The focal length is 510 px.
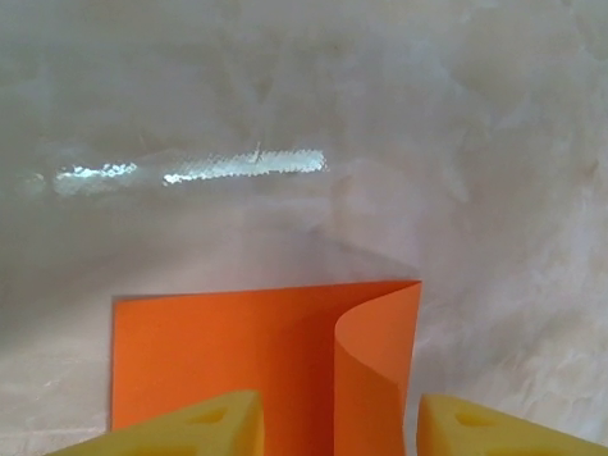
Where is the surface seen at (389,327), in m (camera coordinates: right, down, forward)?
(0.028, 0.032, 0.162)

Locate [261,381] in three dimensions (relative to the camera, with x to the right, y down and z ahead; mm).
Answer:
(-11, 42, 140)

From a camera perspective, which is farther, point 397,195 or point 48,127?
point 397,195

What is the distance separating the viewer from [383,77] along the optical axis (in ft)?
0.478

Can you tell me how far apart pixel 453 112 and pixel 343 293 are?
0.070 meters

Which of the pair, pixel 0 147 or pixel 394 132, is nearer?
pixel 0 147

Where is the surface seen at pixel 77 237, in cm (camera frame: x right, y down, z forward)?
(-4.8, 0.2, 11.1)

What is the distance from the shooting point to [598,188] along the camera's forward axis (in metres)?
0.219

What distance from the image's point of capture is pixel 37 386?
112mm

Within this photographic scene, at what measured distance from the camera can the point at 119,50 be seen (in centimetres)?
10.9

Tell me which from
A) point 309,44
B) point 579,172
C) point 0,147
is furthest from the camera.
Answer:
point 579,172

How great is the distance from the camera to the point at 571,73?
0.634 feet

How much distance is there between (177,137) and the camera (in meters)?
0.118

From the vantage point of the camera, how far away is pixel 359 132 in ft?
0.474

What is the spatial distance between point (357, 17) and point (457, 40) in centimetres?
4.0

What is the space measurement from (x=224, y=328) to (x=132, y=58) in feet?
0.221

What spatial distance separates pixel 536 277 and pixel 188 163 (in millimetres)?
154

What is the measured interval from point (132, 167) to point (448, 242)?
0.350 feet

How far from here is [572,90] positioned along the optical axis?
19.6 cm

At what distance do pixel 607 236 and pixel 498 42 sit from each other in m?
0.120

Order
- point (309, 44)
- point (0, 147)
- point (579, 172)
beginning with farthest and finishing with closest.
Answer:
point (579, 172) > point (309, 44) > point (0, 147)

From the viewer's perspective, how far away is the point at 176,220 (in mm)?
122
